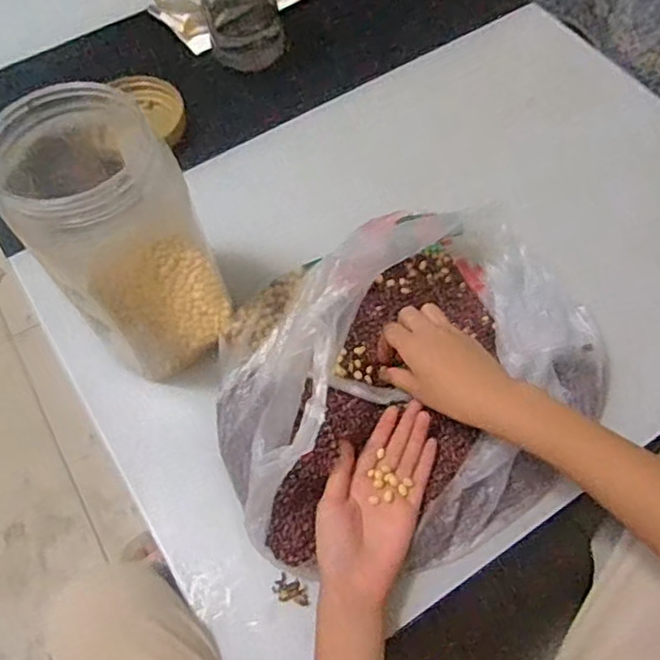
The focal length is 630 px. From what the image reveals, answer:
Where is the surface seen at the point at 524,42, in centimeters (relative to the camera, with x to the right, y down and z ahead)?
(23.0, -33.6, 75.5)

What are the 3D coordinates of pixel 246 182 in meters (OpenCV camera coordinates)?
(-0.090, -0.159, 0.712)

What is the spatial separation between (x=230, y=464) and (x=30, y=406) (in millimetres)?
674

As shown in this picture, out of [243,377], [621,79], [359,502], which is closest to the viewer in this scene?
[359,502]

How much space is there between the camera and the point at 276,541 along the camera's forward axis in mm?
475

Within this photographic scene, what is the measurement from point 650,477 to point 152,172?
0.39 m

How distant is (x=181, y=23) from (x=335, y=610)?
2.282 ft

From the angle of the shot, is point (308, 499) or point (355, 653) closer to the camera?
point (355, 653)

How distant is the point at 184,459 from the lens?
1.782 feet

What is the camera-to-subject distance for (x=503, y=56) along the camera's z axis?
30.08 inches

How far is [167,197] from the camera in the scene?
18.29 inches

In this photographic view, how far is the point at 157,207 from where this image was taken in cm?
46.7

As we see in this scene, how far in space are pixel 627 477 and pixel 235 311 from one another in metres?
0.35

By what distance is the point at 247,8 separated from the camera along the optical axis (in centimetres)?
74.9

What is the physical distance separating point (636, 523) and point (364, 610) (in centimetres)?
19.0

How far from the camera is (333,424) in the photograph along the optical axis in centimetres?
50.9

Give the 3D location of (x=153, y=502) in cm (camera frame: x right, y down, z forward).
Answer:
(-14.5, 14.4, 51.9)

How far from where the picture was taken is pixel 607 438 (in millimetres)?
403

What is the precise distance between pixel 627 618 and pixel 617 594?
19mm

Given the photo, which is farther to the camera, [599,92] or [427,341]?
[599,92]

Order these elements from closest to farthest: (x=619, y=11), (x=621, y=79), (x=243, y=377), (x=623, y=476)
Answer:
(x=623, y=476), (x=243, y=377), (x=621, y=79), (x=619, y=11)

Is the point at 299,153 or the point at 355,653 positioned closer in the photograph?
the point at 355,653

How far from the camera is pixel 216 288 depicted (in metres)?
0.57
